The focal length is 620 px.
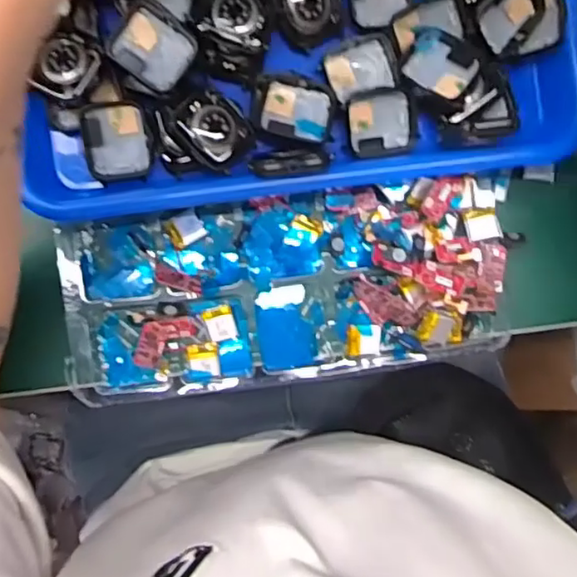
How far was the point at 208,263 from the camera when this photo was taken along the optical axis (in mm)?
372

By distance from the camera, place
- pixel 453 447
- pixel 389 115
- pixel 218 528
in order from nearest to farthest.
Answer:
pixel 218 528 → pixel 389 115 → pixel 453 447

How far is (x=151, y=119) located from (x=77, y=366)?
0.148 metres

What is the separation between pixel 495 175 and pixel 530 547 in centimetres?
21.1

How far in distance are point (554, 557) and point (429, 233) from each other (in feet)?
0.596

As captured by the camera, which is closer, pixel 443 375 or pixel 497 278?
pixel 497 278

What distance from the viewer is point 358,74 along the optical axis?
363 millimetres

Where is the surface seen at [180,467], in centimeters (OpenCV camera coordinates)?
(-8.9, 14.8, 50.8)

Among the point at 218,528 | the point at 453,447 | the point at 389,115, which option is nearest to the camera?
the point at 218,528

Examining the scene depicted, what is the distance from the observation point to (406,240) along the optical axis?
0.365 meters

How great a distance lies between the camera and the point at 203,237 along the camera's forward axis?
372mm

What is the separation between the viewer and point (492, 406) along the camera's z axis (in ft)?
1.595

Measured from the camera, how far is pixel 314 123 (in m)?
0.349

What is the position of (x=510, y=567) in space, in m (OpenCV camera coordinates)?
(0.103, 0.130, 0.286)

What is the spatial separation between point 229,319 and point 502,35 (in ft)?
0.760

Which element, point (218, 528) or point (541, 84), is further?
point (541, 84)

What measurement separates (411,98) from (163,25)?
0.144 meters

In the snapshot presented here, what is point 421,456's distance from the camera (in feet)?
1.273

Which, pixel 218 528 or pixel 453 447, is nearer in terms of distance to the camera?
pixel 218 528

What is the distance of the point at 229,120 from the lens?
0.336 meters

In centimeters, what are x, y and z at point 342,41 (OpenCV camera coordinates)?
(3.1, -14.4, 35.8)

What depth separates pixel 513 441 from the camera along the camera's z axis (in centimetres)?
48.3

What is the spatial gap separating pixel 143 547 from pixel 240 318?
0.137 metres
